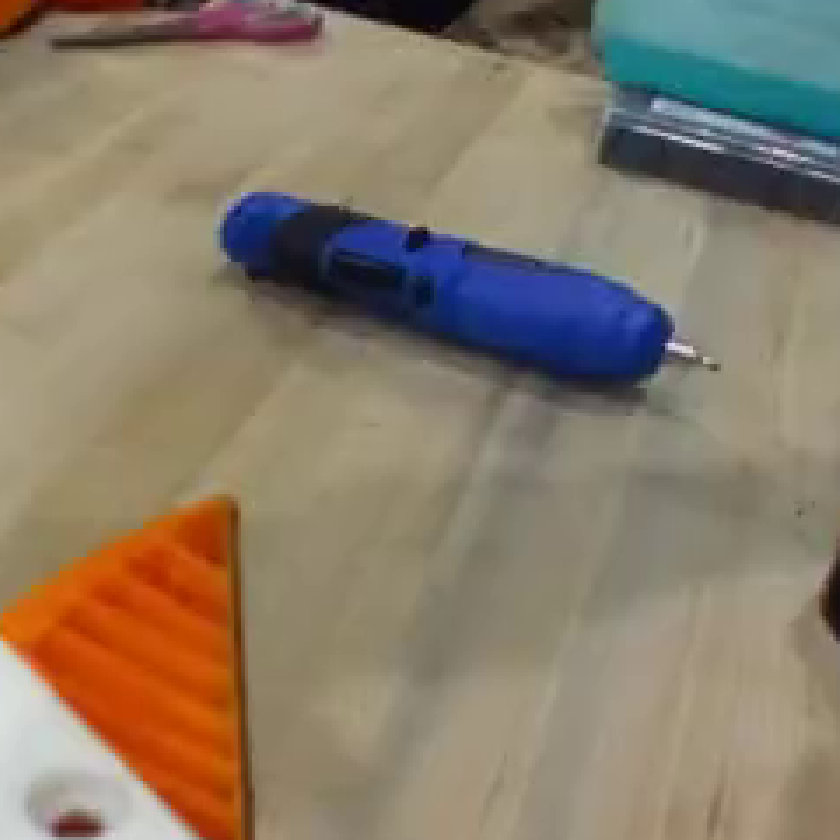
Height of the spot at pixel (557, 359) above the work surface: 0.7 in.
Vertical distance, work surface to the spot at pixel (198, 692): 7.6 in.
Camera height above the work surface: 11.1 in.
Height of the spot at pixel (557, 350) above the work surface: 0.8 in.
